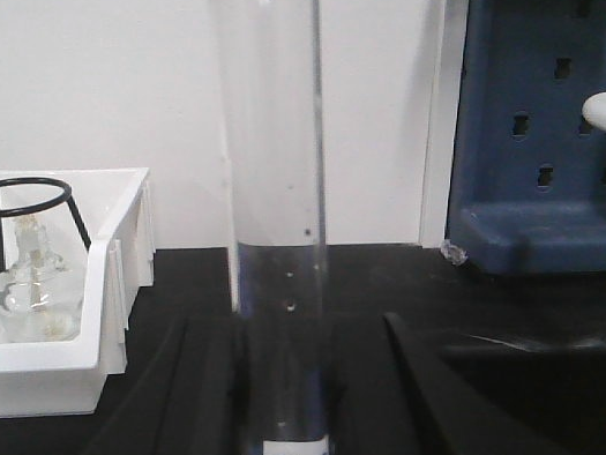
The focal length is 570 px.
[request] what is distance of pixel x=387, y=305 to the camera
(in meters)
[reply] about 0.528 meters
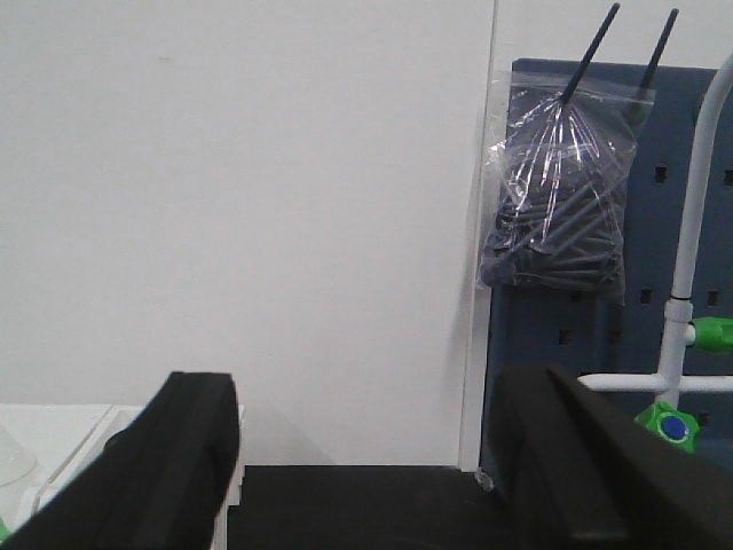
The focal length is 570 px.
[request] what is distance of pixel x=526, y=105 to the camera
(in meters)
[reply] about 0.683 meters
